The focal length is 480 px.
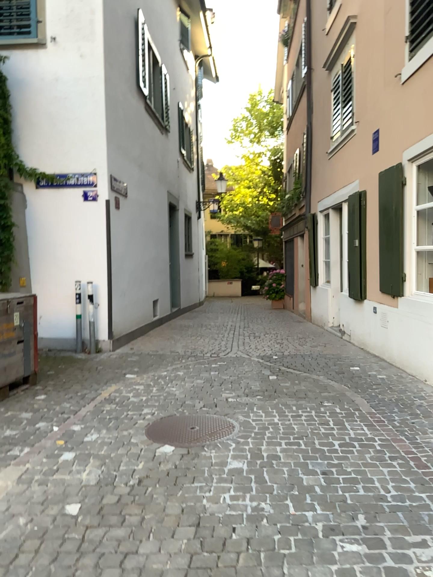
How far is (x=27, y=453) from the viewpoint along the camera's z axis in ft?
10.8

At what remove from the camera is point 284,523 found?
7.50ft

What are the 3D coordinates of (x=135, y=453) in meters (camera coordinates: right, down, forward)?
(-0.53, 1.14, 3.22)

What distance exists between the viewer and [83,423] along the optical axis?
3830 mm

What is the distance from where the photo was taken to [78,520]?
2.41 m

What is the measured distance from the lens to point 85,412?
4.10 m

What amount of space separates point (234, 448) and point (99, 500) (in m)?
1.00

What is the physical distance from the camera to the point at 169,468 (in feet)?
9.72

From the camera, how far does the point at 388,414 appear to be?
154 inches

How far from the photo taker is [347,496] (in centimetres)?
254

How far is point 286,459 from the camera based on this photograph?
9.96 ft

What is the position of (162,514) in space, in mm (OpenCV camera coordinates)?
(-268, 1169, 2439)

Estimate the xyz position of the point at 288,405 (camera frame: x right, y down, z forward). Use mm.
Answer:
(638, 1078, 4219)

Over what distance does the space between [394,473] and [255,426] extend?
1.15m

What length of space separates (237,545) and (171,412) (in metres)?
1.99
